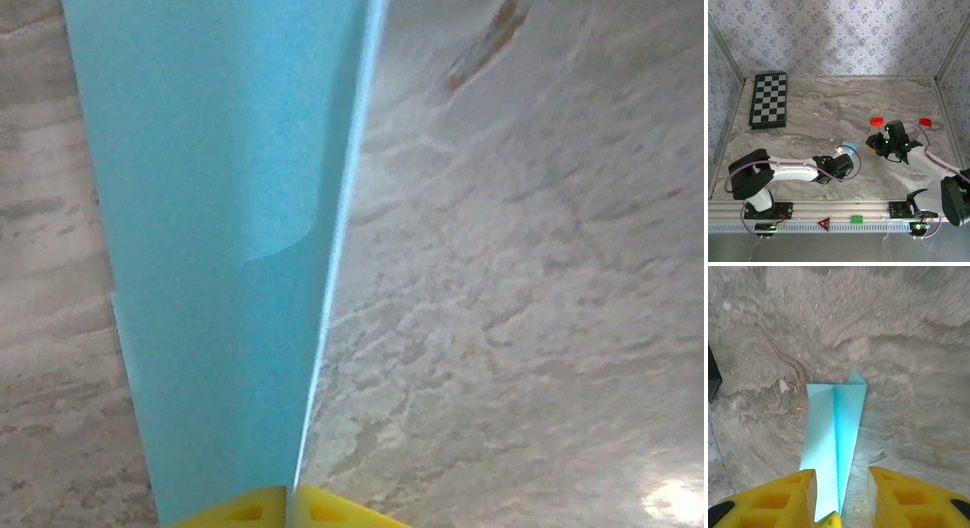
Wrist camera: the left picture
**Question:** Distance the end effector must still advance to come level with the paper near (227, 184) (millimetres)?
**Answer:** 39 millimetres

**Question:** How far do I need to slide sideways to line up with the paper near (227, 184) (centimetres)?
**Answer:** left: 1.1 centimetres

